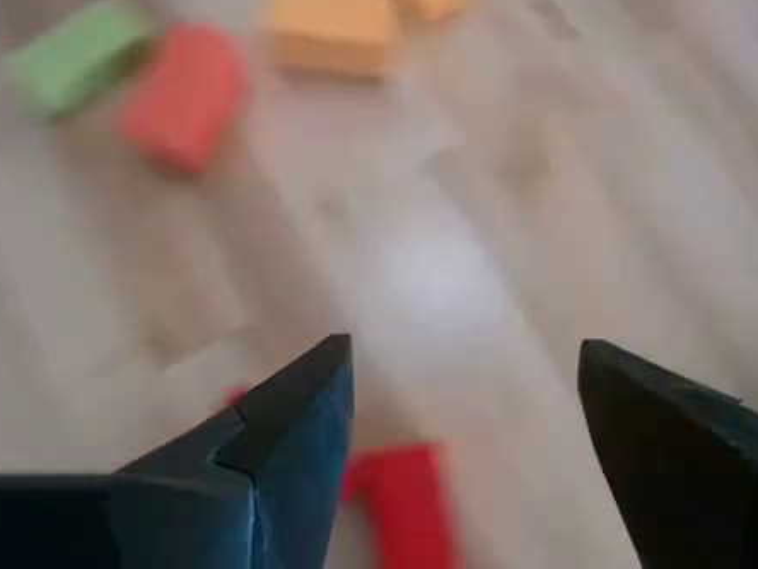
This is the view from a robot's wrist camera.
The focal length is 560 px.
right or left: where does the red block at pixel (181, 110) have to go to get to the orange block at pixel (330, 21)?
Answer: right
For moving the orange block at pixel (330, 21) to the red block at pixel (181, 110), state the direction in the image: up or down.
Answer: down
